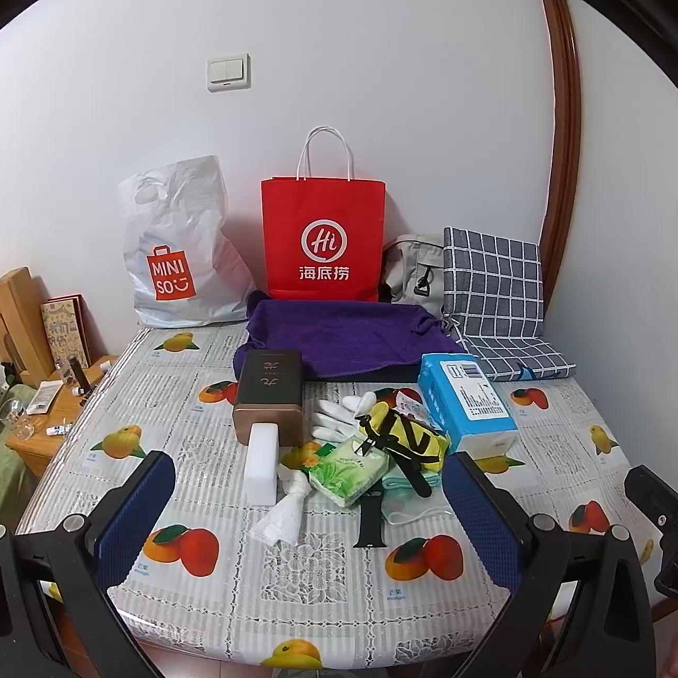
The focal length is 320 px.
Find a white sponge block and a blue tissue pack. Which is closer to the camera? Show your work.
White sponge block: at (263, 462), depth ≈ 30.4 cm
Blue tissue pack: at (466, 399), depth ≈ 36.9 cm
Compare the depths: 30.4 < 36.9
Answer: white sponge block
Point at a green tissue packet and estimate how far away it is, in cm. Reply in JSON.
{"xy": [349, 470], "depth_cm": 31.5}
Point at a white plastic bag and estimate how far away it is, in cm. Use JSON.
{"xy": [179, 251], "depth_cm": 48.8}
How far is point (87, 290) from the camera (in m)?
0.725
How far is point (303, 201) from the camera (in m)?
0.529
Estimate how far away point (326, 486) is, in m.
0.303
